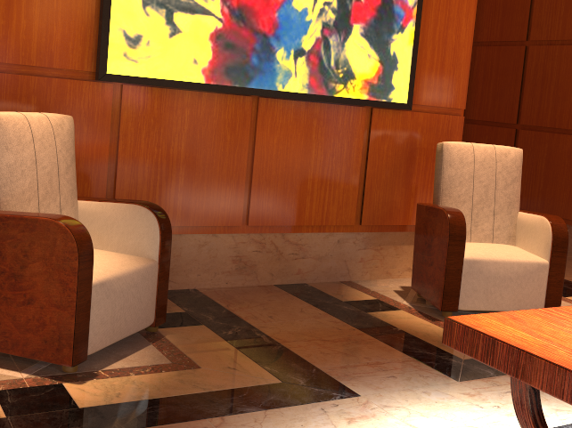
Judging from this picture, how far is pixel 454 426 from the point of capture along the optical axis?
289 centimetres

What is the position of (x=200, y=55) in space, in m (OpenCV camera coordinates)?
(-0.46, -0.85, 4.25)

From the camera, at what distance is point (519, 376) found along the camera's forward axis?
207cm

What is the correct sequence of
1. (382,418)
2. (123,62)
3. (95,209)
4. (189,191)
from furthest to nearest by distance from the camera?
(189,191), (123,62), (95,209), (382,418)

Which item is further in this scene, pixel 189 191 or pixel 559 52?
pixel 559 52

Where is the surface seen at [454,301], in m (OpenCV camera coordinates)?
(0.93, 0.48, 4.34)

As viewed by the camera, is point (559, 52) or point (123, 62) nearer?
point (123, 62)

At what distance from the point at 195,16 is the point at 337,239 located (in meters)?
1.67

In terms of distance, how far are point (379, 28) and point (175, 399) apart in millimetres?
2750

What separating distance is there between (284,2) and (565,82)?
3.56 metres

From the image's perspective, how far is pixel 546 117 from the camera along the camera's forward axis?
7133mm

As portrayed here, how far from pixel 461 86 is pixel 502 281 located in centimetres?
151

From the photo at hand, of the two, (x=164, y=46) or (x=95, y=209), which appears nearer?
(x=95, y=209)

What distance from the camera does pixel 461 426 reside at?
2893 millimetres

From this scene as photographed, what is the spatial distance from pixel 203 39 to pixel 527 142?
4.14 metres

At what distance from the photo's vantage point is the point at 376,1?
4721 millimetres

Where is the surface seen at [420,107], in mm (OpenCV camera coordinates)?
(887, -703, 5122)

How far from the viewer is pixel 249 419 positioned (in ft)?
9.26

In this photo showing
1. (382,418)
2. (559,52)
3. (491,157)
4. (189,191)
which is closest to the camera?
(382,418)

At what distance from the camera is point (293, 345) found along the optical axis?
3686 millimetres

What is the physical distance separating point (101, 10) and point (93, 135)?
25.1 inches

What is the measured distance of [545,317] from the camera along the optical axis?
2419mm

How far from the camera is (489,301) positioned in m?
4.38
